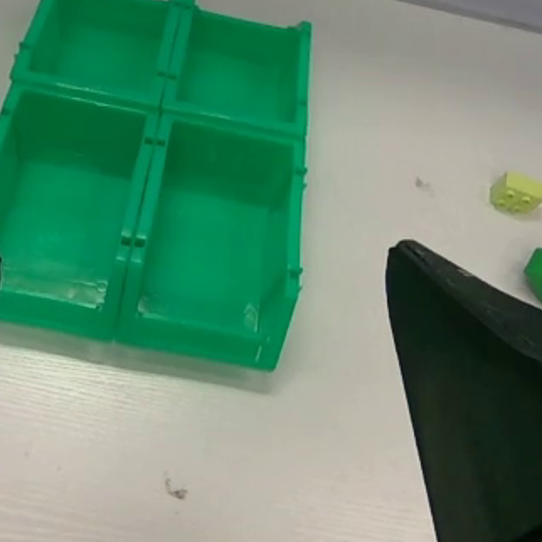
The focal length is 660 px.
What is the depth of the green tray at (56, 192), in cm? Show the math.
True span ≈ 17.5 cm
Opposite edges: (25, 322), (73, 97)
Apparent span = √((73 − 25)² + (322 − 97)²) = 230 px
Distance from the camera = focal length × true span / apparent span = 660 × 17.5 / 230 = 50.2 cm
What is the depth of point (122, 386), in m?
0.48
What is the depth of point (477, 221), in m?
0.62
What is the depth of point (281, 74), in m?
0.66
